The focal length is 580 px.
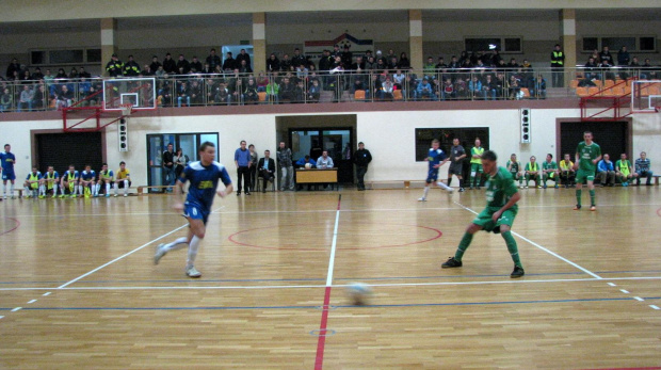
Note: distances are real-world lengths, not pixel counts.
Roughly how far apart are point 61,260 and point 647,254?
8.86m

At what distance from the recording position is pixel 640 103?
80.2 feet

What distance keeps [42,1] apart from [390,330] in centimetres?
2921

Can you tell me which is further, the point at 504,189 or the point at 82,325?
the point at 504,189

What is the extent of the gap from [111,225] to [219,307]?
27.8 feet

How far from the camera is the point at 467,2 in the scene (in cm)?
2773

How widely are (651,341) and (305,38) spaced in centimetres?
2922

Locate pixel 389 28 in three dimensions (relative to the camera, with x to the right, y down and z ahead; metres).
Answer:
(3.27, -8.67, 31.91)

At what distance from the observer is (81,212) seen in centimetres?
1702

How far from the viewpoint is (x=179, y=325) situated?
5.41m

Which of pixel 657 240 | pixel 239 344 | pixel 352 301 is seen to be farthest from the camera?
pixel 657 240

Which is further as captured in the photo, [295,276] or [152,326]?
[295,276]

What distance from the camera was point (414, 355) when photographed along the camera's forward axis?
4.55 meters

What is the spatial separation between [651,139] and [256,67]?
60.4 feet

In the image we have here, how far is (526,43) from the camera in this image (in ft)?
105

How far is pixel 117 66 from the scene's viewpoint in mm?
26719

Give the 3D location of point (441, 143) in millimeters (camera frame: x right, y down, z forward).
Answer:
(4893, -1826, 25344)

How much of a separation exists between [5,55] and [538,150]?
95.1 feet

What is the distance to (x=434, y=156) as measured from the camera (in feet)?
60.1

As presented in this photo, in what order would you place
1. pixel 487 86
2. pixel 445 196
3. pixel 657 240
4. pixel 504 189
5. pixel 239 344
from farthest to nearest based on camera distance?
pixel 487 86 → pixel 445 196 → pixel 657 240 → pixel 504 189 → pixel 239 344

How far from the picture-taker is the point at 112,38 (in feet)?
93.5

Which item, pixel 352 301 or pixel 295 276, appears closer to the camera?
pixel 352 301

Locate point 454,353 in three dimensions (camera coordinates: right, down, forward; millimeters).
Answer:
(985, 1335, 4574)
